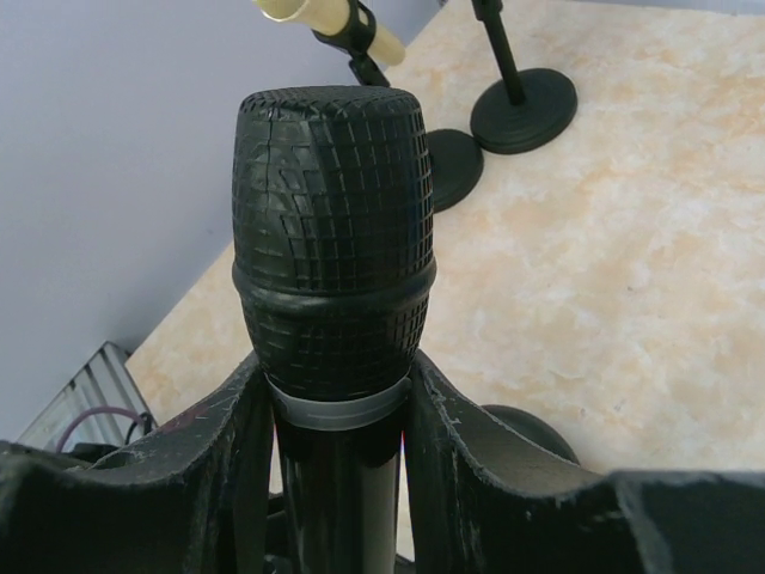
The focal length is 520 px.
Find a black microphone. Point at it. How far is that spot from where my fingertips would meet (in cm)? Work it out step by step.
Where the fingertips would meet: pixel (344, 362), depth ≈ 14.9 cm
Black microphone: pixel (334, 257), depth ≈ 9.6 cm
Ahead = object depth − fingertip depth = 9.6 − 14.9 = -5.3 cm
Right of the fingertips ≈ 0.0 cm
Down from the fingertips ≈ -2.7 cm
Straight-line distance = √(ahead² + right² + down²) = √((-5.3)² + 0.0² + (-2.7)²) = 5.9 cm
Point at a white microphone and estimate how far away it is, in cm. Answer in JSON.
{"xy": [330, 24], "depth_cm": 41.2}
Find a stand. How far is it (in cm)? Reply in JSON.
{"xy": [524, 108], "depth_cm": 54.2}
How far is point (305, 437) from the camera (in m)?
0.12
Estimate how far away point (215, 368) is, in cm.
59.7
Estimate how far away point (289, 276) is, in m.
0.10
